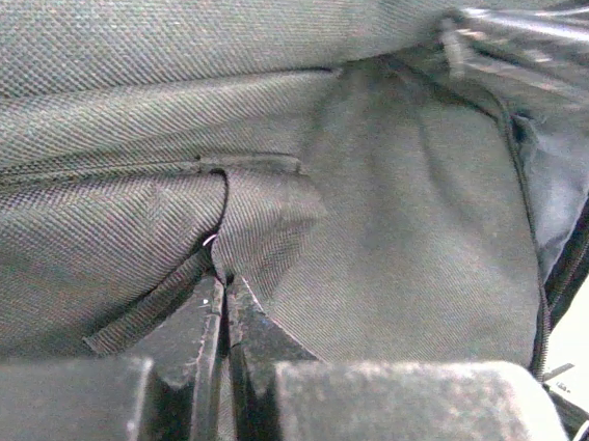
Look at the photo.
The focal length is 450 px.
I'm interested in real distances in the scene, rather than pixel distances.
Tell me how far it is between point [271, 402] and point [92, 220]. 8.2 cm
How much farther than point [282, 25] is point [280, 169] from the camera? 3.4 cm
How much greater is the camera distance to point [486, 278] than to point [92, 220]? 13.0 cm
